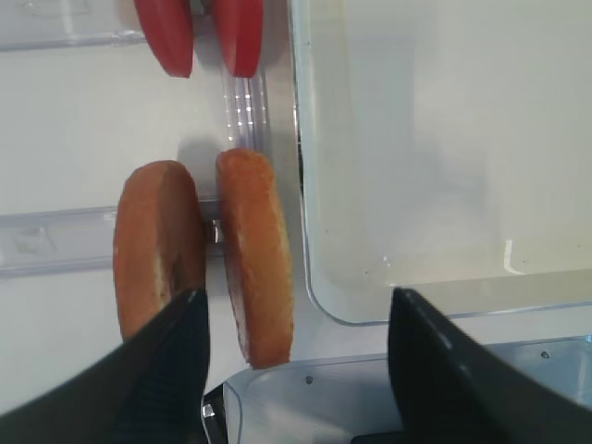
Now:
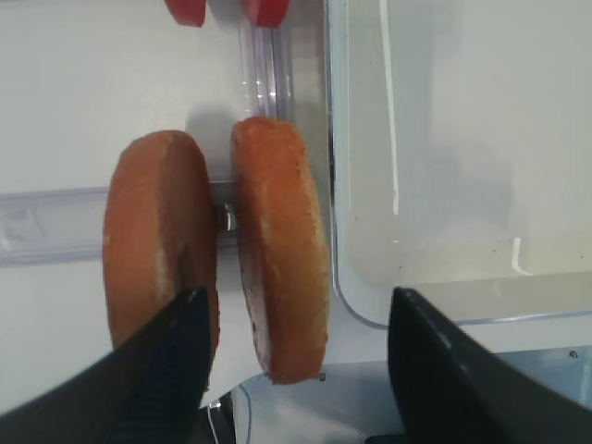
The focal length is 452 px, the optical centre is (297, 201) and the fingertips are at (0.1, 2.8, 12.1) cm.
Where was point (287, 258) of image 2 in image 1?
[259, 263]
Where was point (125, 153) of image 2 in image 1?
[128, 181]
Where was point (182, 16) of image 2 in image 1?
[172, 69]
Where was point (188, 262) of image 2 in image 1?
[181, 267]
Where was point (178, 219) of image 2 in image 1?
[173, 234]
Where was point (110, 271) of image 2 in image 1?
[119, 276]
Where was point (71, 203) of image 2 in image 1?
[79, 221]
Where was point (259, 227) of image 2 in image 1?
[237, 239]
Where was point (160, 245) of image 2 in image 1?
[158, 255]
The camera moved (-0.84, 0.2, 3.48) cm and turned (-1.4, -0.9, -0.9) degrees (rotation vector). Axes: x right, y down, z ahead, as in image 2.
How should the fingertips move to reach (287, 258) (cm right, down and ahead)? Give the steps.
Same point in image 1: (259, 263)
Lens distortion: small
Corrected for the turn = (259, 263) rotated by (1.4, 0.9, 0.9) degrees = (265, 251)
Disparity in x = 265 − 287 = -22 px
Pixels from centre = 265 − 297 = -32 px
Depth = (focal length × move right − pixels from centre × move ahead) ÷ disparity = (452 × (-0.84) − (-32) × 3.48) ÷ (-22) = (-379.68 − (-111.36)) ÷ (-22) = -268.32 ÷ (-22) = 12.2 cm
Right of the camera = (x − centre x) × depth ÷ focal length = (287 − 297) × 12.2 ÷ 452 = -0.3 cm
Down from the camera = (y − centre y) × depth ÷ focal length = (258 − 201) × 12.2 ÷ 452 = 1.5 cm
Offset = (right, down, depth) − fingertips = (-0.3, 1.5, 12.2) − (0.1, 2.8, 12.1) = (-0.4, -1.3, 0.1) cm
Would closing now pinch that exact spot? maybe
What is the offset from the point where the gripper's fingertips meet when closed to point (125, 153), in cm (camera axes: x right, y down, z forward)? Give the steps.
Same point in image 1: (128, 181)
Lens distortion: small
Corrected for the turn = (128, 181) rotated by (1.4, 0.9, 0.9) degrees = (136, 167)
Disparity in y = 167 − 153 = 14 px
Pixels from centre = 167 − 201 = -34 px
Depth = (focal length × move down − pixels from centre × move ahead) ÷ disparity = (452 × 0.2 − (-34) × 3.48) ÷ 14 = (90.4 − (-118.32)) ÷ 14 = 208.72 ÷ 14 = 14.9 cm
Right of the camera = (x − centre x) × depth ÷ focal length = (125 − 297) × 14.9 ÷ 452 = -5.7 cm
Down from the camera = (y − centre y) × depth ÷ focal length = (153 − 201) × 14.9 ÷ 452 = -1.6 cm
Offset = (right, down, depth) − fingertips = (-5.7, -1.6, 14.9) − (0.1, 2.8, 12.1) = (-5.8, -4.4, 2.8) cm
Would closing now pinch that exact spot? no
